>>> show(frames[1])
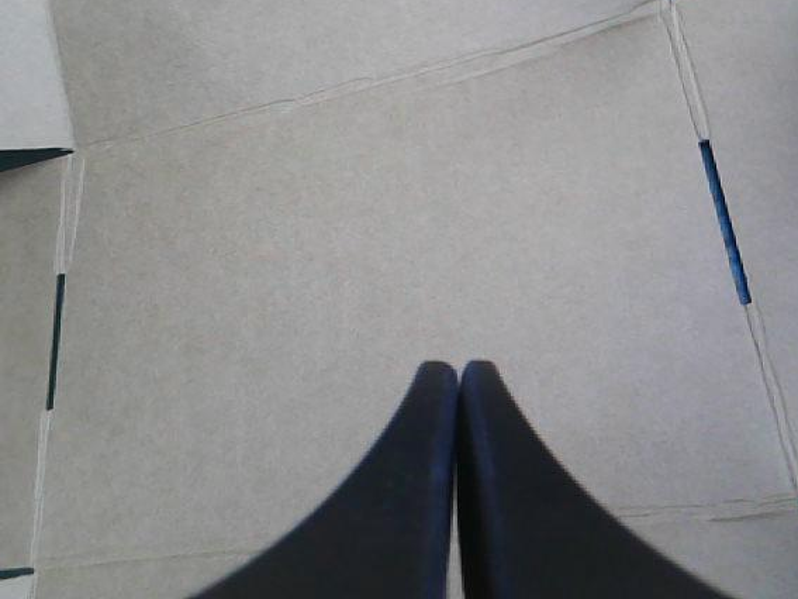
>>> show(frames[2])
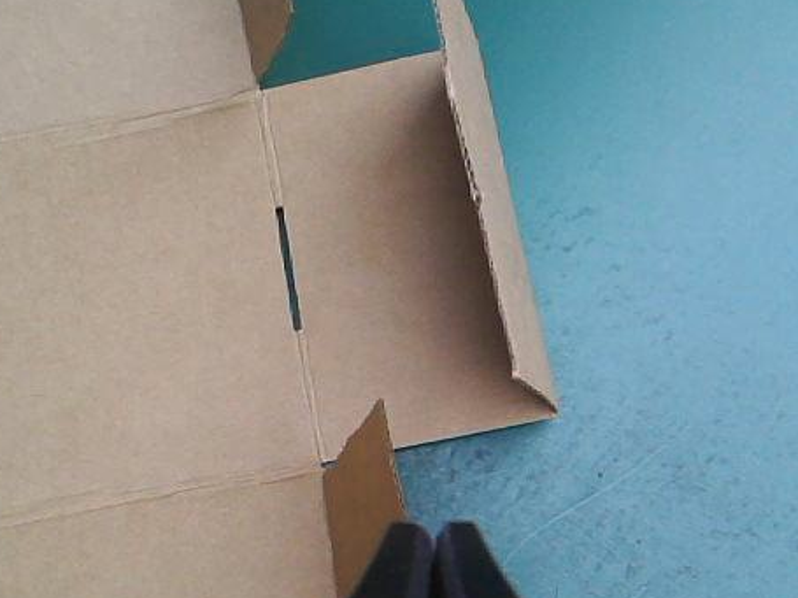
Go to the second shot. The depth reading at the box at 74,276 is 39 cm.
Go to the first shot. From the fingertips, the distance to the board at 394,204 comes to 16 cm.
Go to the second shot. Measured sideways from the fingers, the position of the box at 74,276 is 16 cm left.
